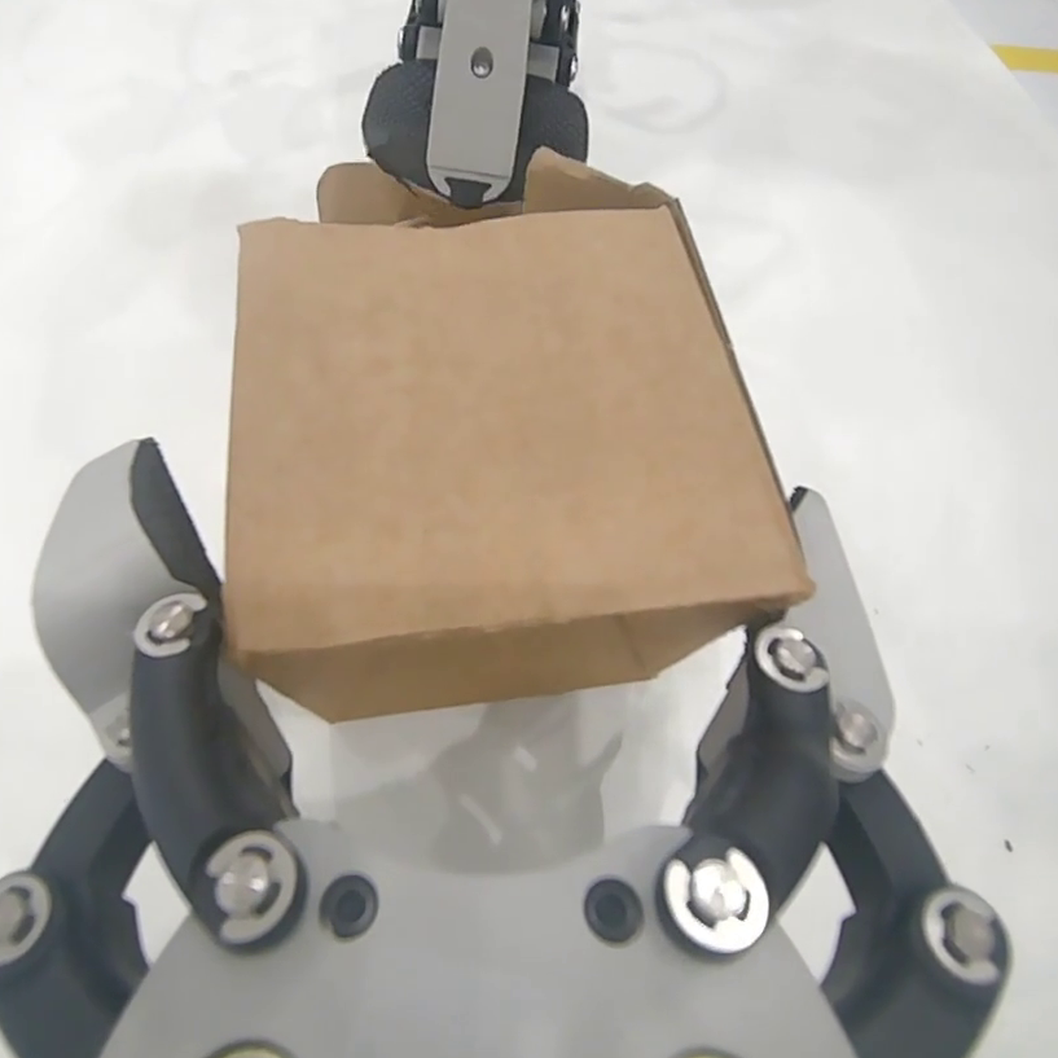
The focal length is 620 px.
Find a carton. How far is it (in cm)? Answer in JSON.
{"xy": [455, 361], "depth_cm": 9.6}
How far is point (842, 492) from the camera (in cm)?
18.3
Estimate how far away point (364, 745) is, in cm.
14.4
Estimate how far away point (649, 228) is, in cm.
11.4
